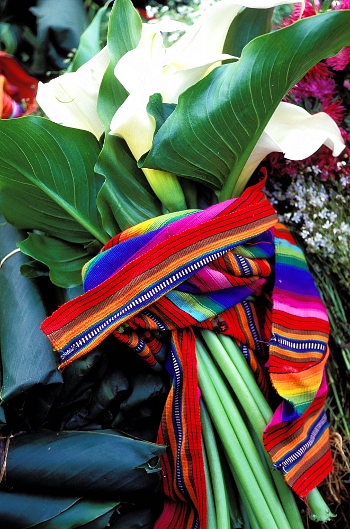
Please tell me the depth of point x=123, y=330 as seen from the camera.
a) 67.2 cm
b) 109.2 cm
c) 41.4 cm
a) 67.2 cm
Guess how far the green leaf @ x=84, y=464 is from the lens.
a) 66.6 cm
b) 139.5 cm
a) 66.6 cm
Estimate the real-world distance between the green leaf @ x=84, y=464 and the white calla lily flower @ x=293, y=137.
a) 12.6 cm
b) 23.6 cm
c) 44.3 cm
c) 44.3 cm
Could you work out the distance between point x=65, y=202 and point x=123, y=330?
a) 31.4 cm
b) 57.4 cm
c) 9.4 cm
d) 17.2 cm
d) 17.2 cm
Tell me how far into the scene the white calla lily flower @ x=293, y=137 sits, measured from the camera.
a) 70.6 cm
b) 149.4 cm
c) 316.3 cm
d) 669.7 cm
a) 70.6 cm
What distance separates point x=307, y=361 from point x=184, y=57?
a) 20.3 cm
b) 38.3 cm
b) 38.3 cm
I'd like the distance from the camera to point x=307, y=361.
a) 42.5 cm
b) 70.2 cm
b) 70.2 cm
